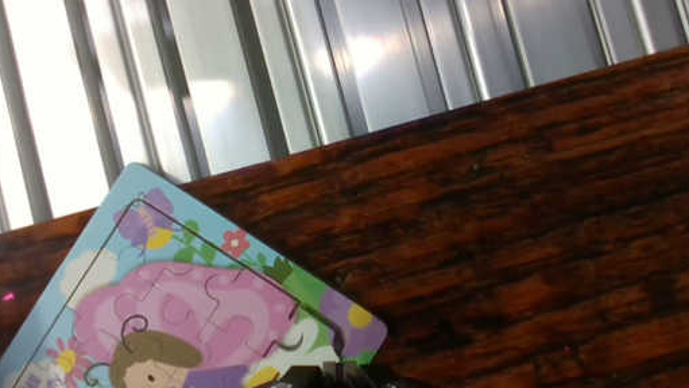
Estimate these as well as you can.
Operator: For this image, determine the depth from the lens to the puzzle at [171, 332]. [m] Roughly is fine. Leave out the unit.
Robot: 0.29
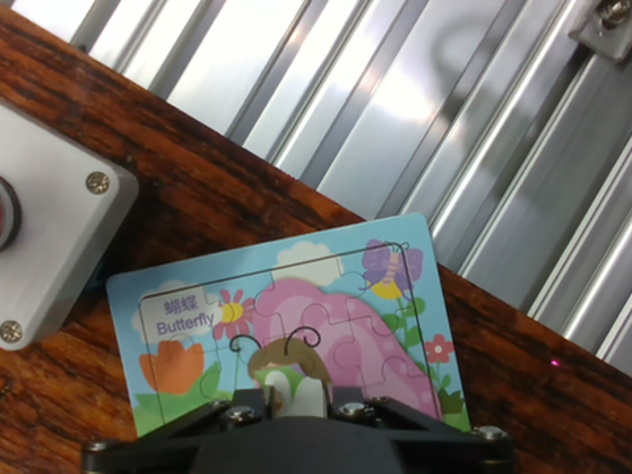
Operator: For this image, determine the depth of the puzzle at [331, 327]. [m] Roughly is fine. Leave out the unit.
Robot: 0.27
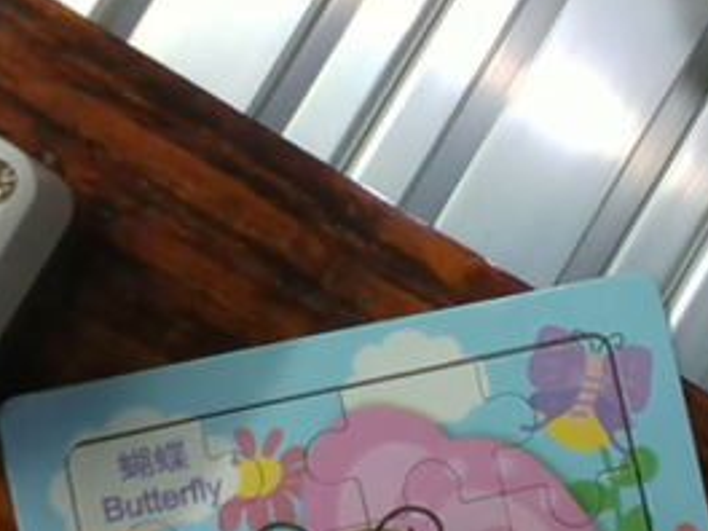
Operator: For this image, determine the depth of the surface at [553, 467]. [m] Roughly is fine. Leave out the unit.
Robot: 0.26
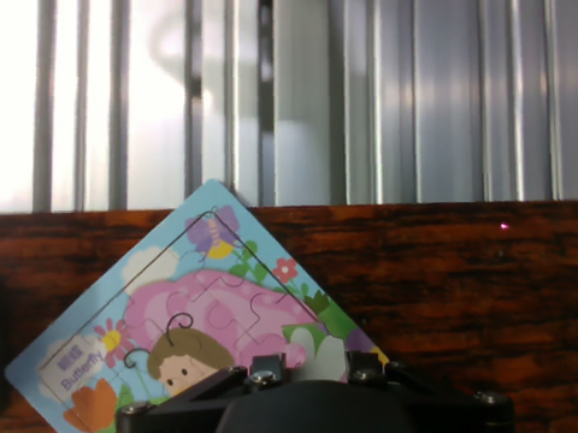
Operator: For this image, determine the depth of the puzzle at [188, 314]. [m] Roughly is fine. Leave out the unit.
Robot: 0.29
